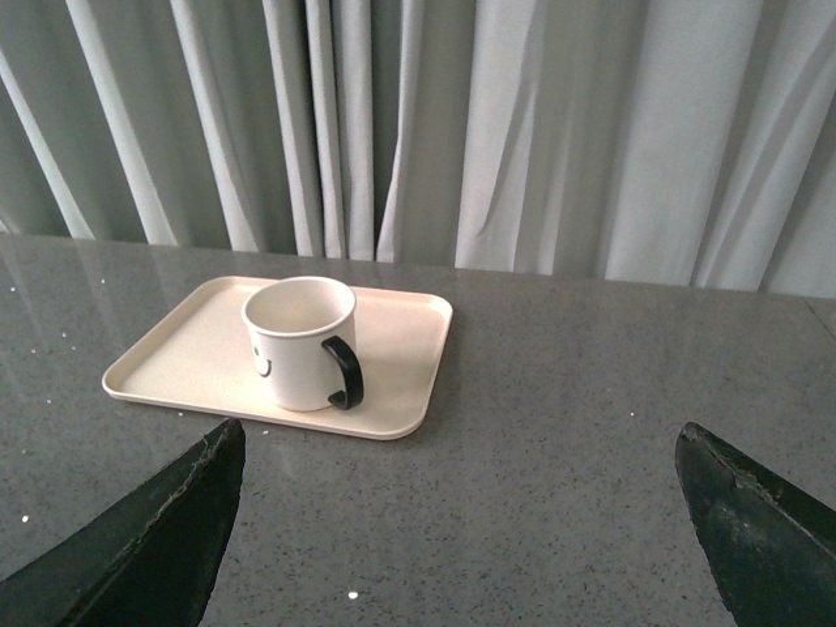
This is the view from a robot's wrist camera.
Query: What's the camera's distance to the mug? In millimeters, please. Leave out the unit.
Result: 486
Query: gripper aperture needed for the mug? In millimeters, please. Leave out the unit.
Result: 82
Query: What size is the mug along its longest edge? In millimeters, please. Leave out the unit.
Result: 121
